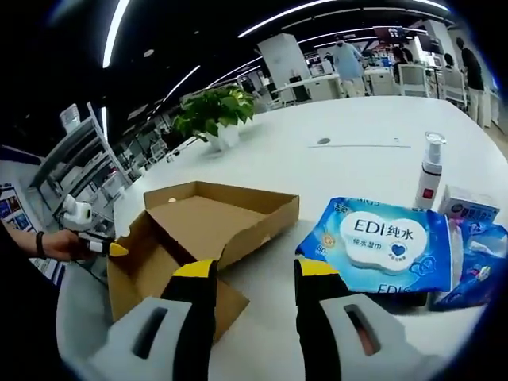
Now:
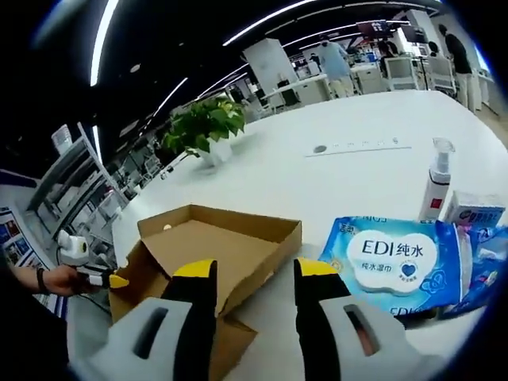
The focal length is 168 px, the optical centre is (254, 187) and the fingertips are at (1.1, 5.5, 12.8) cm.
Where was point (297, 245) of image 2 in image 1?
[293, 218]
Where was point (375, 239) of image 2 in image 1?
[367, 219]
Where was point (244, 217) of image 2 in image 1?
[247, 191]
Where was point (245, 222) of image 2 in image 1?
[247, 197]
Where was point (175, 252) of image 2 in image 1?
[177, 222]
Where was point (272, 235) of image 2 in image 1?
[271, 207]
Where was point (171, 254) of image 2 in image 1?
[174, 223]
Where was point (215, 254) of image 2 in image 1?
[218, 228]
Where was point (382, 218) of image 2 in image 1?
[375, 202]
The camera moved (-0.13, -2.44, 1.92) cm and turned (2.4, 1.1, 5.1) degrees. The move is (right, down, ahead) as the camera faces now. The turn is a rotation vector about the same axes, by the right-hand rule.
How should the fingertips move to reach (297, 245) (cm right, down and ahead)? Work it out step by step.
In image 1: (293, 218)
Lens distortion: too large to triangulate
Depth ≈ 20.6 cm
Right of the camera ≈ 5.5 cm
Down from the camera ≈ 7.7 cm
Offset = (right, down, depth) - fingertips = (5.5, 7.7, 20.6) - (1.1, 5.5, 12.8) = (4.4, 2.2, 7.8) cm
Is that point where the fingertips would close? no
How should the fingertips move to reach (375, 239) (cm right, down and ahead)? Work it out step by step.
In image 1: (367, 219)
Lens distortion: too large to triangulate
Depth ≈ 14.3 cm
Right of the camera ≈ 13.3 cm
Down from the camera ≈ 5.7 cm
Offset = (right, down, depth) - fingertips = (13.3, 5.7, 14.3) - (1.1, 5.5, 12.8) = (12.2, 0.2, 1.5) cm
Is that point where the fingertips would close? no
